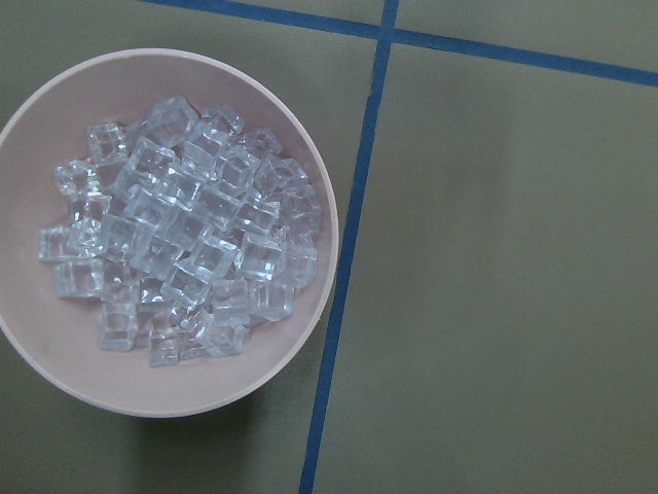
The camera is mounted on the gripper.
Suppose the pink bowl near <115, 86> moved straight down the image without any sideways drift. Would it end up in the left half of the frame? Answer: yes
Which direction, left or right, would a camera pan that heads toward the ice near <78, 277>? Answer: left
